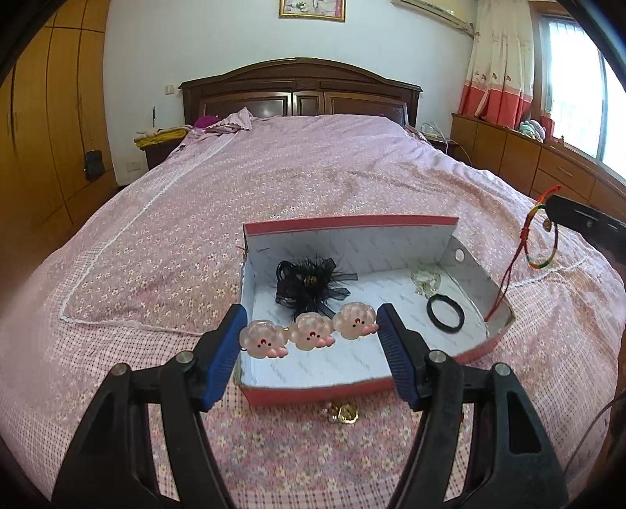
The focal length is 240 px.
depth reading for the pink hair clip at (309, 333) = 10 cm
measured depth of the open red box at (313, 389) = 15 cm
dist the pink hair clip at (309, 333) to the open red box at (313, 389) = 8 cm
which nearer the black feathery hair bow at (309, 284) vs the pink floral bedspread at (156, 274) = the black feathery hair bow
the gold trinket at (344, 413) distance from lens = 17 cm
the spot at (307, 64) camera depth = 151 cm
